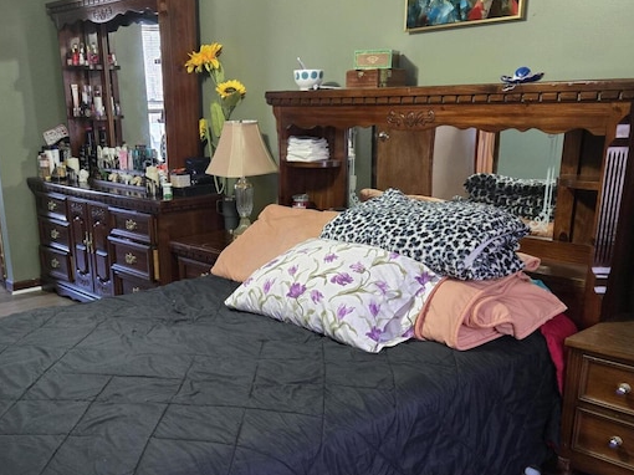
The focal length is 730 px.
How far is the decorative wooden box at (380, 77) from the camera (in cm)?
301.6
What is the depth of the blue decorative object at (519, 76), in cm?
244.3
